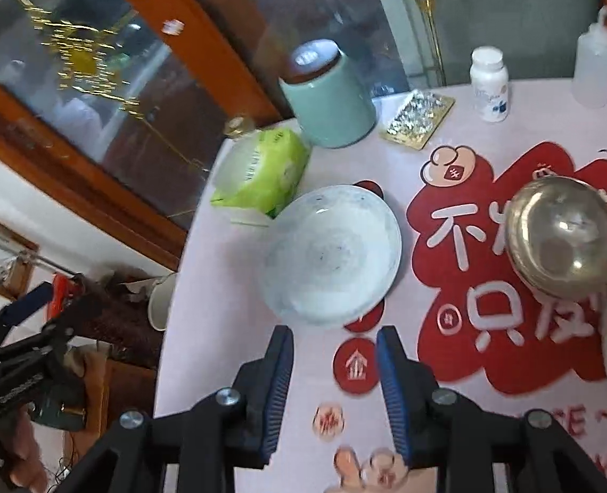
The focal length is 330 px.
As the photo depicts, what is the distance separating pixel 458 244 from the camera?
13.01 inches

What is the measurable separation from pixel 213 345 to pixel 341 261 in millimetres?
210

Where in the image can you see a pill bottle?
(490, 83)

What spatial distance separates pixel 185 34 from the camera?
410 mm

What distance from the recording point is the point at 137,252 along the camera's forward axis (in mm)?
1228

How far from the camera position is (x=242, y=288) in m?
0.440

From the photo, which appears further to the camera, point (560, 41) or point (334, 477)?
point (560, 41)

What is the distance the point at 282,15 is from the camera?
405 mm

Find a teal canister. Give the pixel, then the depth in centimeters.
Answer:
(329, 101), 39.8 centimeters

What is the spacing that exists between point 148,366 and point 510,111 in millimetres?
1623

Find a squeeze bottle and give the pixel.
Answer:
(593,58)

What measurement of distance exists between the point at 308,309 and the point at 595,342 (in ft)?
1.073

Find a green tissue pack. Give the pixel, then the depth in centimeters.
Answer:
(261, 174), 43.7 centimeters

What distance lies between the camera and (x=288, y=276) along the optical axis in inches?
16.20

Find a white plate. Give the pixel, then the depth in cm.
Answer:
(333,254), 39.3 cm

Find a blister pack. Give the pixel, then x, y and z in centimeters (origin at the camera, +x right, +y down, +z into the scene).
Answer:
[417,117], at (16.2, -18.8, 42.4)

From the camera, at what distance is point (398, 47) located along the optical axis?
42.8cm

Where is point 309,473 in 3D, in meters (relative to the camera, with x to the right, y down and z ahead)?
(0.001, 0.247, 0.292)

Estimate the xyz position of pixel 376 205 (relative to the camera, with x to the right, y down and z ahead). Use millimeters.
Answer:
(84, -48, 368)

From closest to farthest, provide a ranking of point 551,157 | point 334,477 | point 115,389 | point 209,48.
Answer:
point 334,477 → point 551,157 → point 209,48 → point 115,389

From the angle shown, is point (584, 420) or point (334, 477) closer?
point (584, 420)

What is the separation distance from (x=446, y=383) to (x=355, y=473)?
0.133 meters

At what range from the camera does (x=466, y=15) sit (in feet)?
1.134
